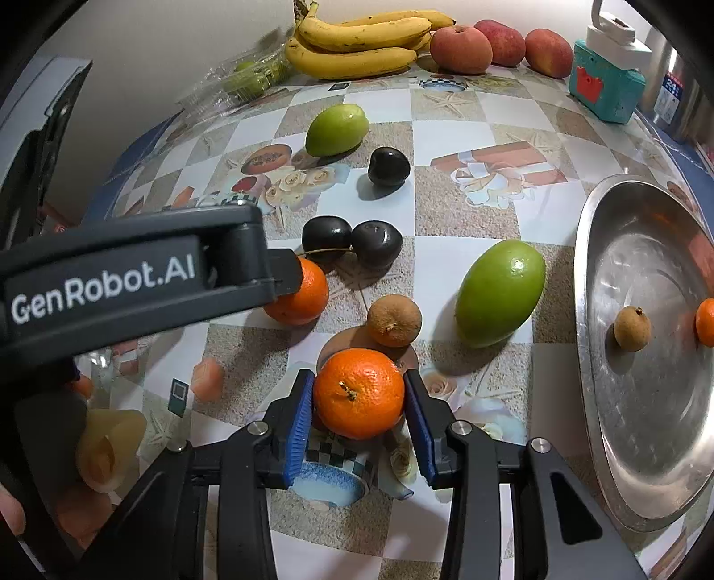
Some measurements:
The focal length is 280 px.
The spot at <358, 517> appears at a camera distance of 4.4 in.
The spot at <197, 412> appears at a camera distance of 5.9 in.
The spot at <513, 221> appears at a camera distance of 5.7 in.
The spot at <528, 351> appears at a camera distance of 4.7 in.
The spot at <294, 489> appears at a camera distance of 4.8 in.
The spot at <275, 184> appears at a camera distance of 7.8 in.
